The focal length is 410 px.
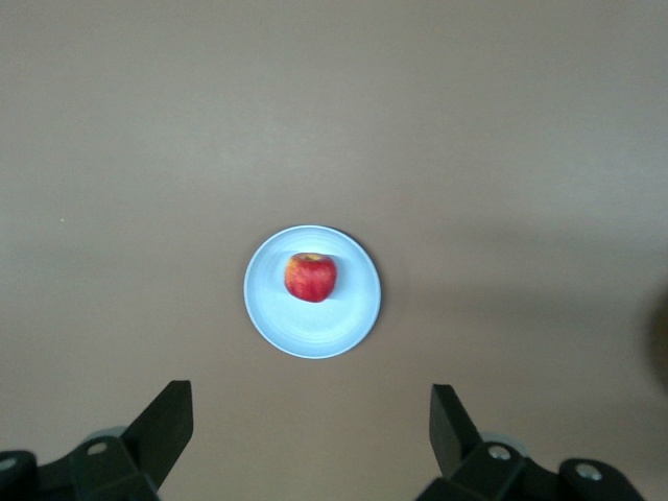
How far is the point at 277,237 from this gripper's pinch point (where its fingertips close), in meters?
0.443

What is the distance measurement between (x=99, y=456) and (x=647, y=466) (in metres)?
0.769

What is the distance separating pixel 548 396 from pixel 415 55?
52.8cm

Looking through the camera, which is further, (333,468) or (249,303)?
(333,468)

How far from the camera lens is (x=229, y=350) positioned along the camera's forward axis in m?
0.648

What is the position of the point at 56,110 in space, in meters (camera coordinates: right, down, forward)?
(-0.432, -0.223, 0.618)

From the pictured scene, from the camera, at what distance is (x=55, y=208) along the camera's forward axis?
64.4cm

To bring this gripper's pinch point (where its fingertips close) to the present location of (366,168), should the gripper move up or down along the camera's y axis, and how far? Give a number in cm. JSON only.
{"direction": "up", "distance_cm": 18.6}

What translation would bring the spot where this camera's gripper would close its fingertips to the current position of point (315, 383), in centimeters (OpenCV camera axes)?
(-2.4, 14.2, 47.6)

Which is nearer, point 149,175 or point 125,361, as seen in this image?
point 149,175

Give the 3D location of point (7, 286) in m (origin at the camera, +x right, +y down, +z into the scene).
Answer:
(-0.556, 0.053, 0.676)

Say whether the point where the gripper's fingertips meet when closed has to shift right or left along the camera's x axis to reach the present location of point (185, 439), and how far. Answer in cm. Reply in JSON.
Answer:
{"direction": "left", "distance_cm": 4.4}

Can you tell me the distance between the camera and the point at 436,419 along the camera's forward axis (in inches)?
5.59

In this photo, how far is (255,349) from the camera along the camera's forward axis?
64.3cm

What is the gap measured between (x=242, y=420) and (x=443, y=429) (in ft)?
1.989

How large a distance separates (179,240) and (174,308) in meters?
0.111

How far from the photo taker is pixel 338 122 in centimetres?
57.3

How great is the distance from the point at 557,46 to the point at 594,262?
296 mm

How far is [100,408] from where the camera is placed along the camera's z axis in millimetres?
693

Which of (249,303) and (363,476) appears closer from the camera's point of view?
(249,303)

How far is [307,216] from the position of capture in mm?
599

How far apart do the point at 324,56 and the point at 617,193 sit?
1.458 ft

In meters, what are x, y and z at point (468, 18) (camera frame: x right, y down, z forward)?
(0.174, -0.315, 0.534)

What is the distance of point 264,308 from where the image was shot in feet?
2.018

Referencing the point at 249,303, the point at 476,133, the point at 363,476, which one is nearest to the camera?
the point at 476,133

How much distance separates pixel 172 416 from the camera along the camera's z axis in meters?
0.134

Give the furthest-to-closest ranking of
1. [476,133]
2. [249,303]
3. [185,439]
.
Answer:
[249,303], [476,133], [185,439]
